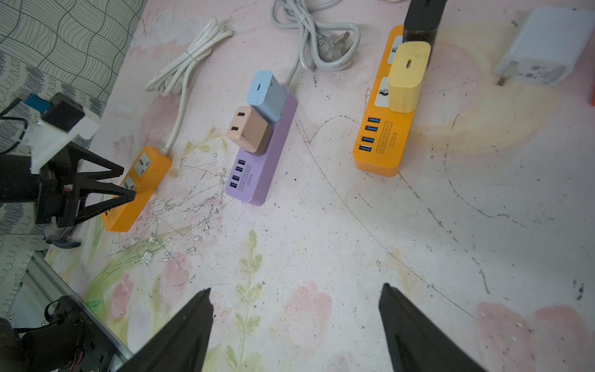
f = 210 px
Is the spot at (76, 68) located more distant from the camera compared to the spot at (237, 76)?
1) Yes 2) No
1) Yes
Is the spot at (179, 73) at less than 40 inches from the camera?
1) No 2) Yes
2) Yes
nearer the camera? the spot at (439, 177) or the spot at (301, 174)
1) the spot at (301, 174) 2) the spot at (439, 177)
2) the spot at (439, 177)
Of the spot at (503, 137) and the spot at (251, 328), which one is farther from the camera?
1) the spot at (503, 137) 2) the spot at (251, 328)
2) the spot at (251, 328)
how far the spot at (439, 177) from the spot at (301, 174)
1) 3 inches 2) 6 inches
2) 6 inches
